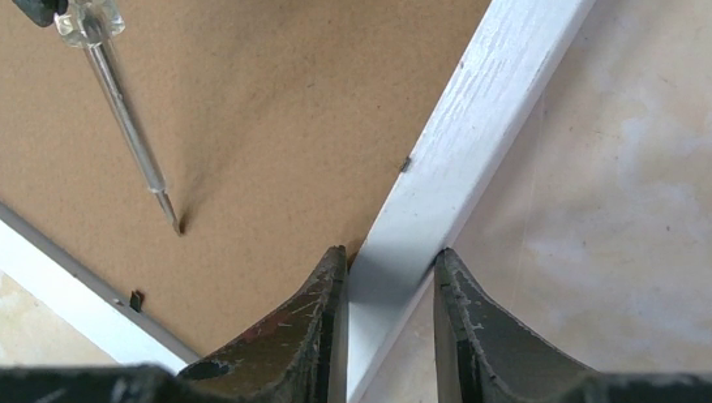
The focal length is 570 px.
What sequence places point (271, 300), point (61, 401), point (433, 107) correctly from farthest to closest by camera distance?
point (271, 300) → point (433, 107) → point (61, 401)

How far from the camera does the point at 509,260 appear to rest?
156 mm

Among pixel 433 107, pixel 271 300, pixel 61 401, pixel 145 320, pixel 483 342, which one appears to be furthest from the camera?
pixel 145 320

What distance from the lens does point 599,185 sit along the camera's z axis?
14.2 centimetres

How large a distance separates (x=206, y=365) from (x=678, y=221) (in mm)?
118

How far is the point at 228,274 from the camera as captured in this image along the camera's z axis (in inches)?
6.76

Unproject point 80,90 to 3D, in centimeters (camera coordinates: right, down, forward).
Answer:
(-8.5, -3.5, 18.3)

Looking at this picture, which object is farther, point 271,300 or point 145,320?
point 145,320

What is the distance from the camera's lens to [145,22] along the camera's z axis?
0.548 feet

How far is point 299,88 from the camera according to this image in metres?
0.150

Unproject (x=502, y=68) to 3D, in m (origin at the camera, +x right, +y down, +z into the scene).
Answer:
(0.033, -0.030, 0.123)

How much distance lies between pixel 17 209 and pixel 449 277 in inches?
6.33

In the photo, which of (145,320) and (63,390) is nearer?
(63,390)

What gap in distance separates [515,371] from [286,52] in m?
0.105

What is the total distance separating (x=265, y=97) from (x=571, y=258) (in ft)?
0.308

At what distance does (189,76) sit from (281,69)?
0.030 meters

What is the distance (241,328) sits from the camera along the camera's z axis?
0.570 feet

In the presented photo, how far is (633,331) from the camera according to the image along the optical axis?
146mm

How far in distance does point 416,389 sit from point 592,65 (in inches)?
4.29

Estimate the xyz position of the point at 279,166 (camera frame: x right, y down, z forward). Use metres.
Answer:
(-0.020, -0.010, 0.157)

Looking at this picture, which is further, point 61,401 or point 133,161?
point 133,161

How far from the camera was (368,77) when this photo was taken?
0.463 feet

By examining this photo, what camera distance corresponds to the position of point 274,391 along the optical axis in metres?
0.065
